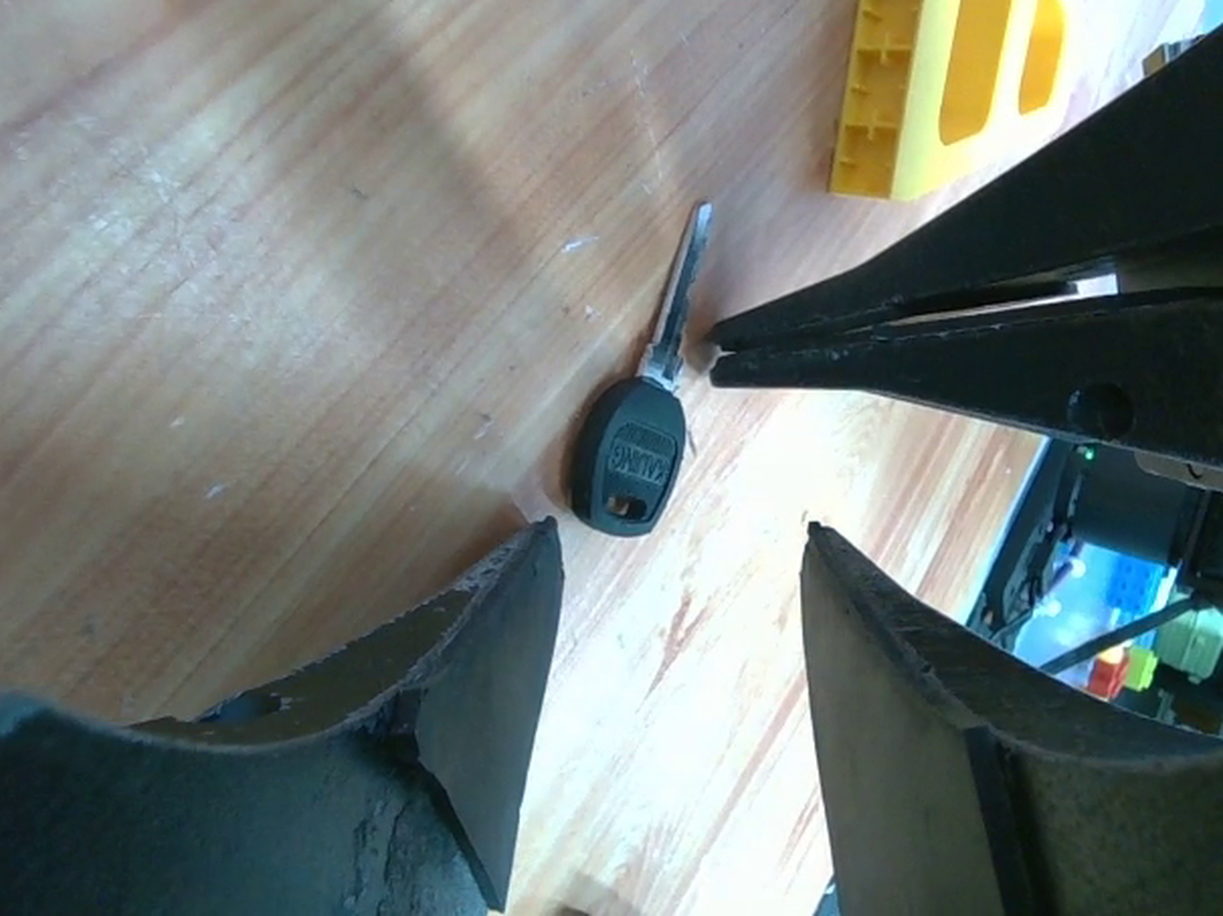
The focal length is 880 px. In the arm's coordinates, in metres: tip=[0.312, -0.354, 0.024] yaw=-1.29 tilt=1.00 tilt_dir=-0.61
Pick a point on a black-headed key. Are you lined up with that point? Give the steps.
Black-headed key: at (639, 425)
Where the gripper would land if lowered vertically: (611, 518)
Gap right in the picture ≈ 0.006 m
Gap up in the picture ≈ 0.016 m
Picture right, in the arm's axes = (cos(yaw), sin(yaw)) = (cos(-1.29), sin(-1.29)) = (0.277, -0.961)
Picture up, in the arm's axes = (-sin(yaw), cos(yaw)) = (0.961, 0.277)
Move = gap right · picture right + gap up · picture up = 0.006 · (0.277, -0.961) + 0.016 · (0.961, 0.277) = (0.017, -0.001) m
New position = tip + move = (0.312, -0.354) + (0.017, -0.001) = (0.329, -0.355) m
Length of the move = √(0.017² + (-0.001)²) = 0.017 m
Lined up (within 0.02 m)? 0.017 < 0.02, so yes
